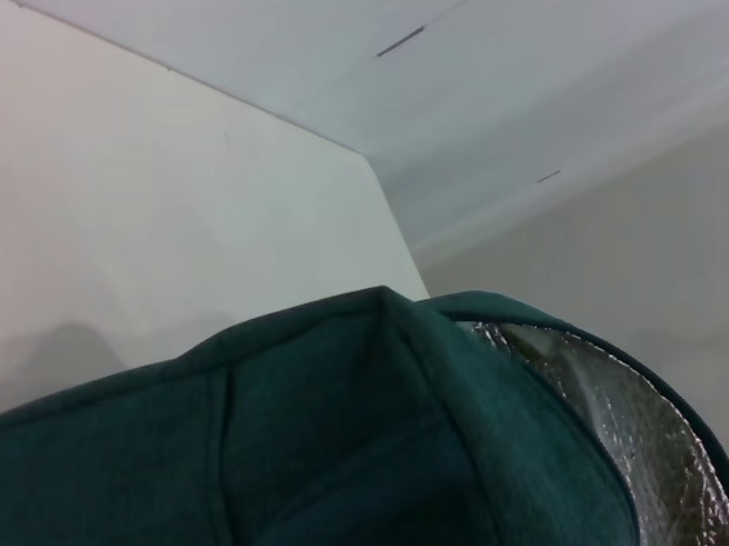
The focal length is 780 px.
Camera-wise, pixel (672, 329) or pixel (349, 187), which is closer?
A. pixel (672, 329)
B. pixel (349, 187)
B. pixel (349, 187)
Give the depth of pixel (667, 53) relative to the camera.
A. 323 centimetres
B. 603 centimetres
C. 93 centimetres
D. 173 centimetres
C. 93 centimetres
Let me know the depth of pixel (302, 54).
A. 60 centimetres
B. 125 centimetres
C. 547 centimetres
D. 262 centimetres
A. 60 centimetres
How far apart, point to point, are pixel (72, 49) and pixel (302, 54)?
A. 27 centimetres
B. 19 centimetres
B. 19 centimetres
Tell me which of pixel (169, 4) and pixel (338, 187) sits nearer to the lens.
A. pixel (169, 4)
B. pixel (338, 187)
A. pixel (169, 4)
